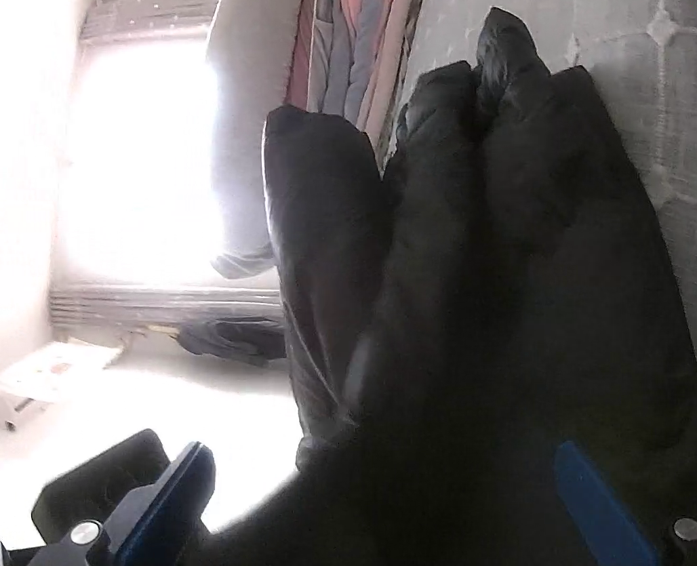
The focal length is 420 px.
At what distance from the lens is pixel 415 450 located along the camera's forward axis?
155 mm

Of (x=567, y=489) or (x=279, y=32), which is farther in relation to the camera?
(x=279, y=32)

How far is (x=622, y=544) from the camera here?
59mm

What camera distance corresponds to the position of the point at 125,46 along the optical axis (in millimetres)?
2352

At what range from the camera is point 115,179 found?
2464mm

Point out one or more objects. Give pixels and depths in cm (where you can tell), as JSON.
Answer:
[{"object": "pillow", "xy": [261, 44], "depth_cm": 72.3}, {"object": "jacket", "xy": [518, 248]}]

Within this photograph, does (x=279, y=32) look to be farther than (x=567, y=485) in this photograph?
Yes

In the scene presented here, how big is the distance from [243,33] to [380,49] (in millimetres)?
271

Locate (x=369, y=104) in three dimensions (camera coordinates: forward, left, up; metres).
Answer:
(0.783, -0.035, 0.357)

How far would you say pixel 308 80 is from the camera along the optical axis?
30.45 inches

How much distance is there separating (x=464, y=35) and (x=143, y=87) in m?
2.729

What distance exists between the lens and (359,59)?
739 mm

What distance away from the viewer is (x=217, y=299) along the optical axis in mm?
2537

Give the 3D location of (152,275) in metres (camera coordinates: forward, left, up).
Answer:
(2.555, 1.297, 0.074)

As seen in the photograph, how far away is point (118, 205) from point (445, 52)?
102.50 inches

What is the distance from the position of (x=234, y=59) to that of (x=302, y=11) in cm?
16.4

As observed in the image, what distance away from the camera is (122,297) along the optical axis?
2504 millimetres
